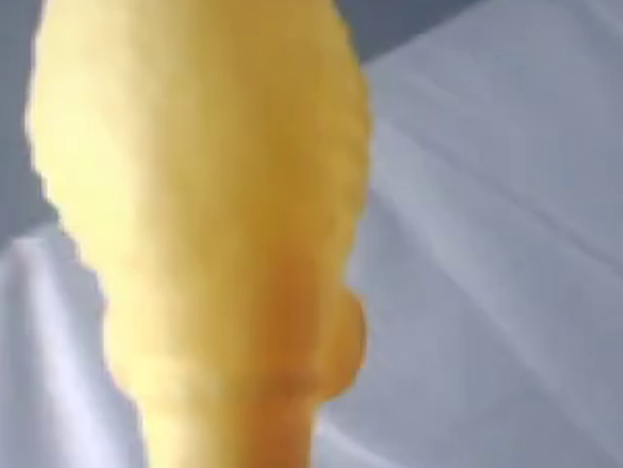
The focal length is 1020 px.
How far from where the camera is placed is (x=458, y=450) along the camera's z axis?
0.697 meters

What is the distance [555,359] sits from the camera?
74.0cm

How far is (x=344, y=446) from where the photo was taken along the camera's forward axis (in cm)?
68.9

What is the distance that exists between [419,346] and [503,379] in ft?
0.205

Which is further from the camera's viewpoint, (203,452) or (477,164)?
(477,164)

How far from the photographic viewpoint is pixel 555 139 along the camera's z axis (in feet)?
2.737

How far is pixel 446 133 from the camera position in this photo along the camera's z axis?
0.829m

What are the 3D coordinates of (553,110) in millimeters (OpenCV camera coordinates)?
(193, -98, 847)

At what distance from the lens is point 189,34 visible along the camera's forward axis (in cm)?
9.4

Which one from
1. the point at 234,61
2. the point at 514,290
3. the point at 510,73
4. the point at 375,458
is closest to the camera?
the point at 234,61

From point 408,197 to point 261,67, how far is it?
70.7 centimetres

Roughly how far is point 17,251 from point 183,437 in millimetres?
654

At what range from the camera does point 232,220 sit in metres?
0.094

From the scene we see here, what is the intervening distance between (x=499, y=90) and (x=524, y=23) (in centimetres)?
7.2

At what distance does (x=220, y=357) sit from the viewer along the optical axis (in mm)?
95

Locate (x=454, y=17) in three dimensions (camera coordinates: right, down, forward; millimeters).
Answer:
(119, -182, 889)

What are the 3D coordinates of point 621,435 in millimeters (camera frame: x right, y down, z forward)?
(211, 139, 715)

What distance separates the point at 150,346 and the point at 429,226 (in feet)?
2.289

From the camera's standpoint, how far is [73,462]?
2.095 ft

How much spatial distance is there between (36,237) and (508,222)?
0.355 meters

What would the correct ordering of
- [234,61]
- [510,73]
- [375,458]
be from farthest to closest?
[510,73] > [375,458] > [234,61]

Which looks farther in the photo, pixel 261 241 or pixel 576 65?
pixel 576 65

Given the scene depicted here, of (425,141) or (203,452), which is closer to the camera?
(203,452)
